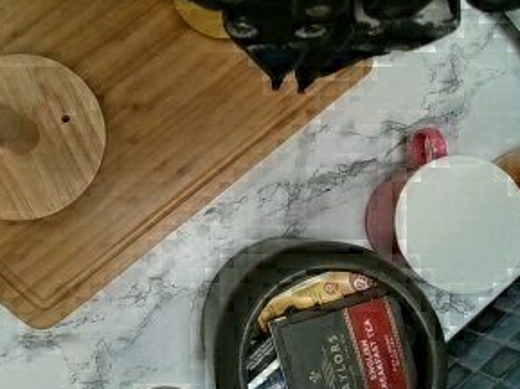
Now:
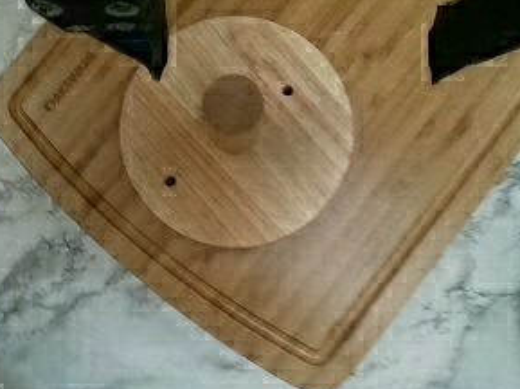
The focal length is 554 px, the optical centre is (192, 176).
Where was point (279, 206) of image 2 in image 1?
[38, 197]
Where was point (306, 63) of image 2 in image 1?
[83, 103]
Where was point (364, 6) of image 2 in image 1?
[141, 71]
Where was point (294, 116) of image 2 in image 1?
[65, 137]
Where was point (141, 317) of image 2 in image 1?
out of view
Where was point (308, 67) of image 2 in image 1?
[84, 106]
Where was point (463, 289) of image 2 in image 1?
[161, 279]
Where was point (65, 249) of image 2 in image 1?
out of view
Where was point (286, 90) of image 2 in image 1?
[65, 118]
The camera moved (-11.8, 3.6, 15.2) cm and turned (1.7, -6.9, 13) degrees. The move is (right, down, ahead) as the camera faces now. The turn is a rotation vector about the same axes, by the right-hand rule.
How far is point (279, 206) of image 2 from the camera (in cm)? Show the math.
Match in image 1: (38, 197)
Lens distortion: small
With the camera's turn undone = (38, 197) rotated by (-1.7, 6.9, -13) degrees = (117, 239)
Shift in x = 117 − 279 = -162 px
Pixels from centre = 117 − 192 = -75 px
Depth = (focal length × move right − pixels from centre × move ahead) ÷ shift = (554 × (-11.8) − (-75) × 15.2) ÷ (-162) = (-6537.2 − (-1140)) ÷ (-162) = -5397.2 ÷ (-162) = 33.3 cm
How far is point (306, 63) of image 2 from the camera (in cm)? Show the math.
Match in image 1: (83, 103)
Lens distortion: small
With the camera's turn undone = (83, 103) rotated by (-1.7, 6.9, -13) degrees = (139, 139)
Shift in x = 139 − 306 = -167 px
Pixels from centre = 139 − 192 = -53 px
Depth = (focal length × move right − pixels from centre × move ahead) ÷ shift = (554 × (-11.8) − (-53) × 15.2) ÷ (-167) = (-6537.2 − (-805.6)) ÷ (-167) = -5731.6 ÷ (-167) = 34.3 cm
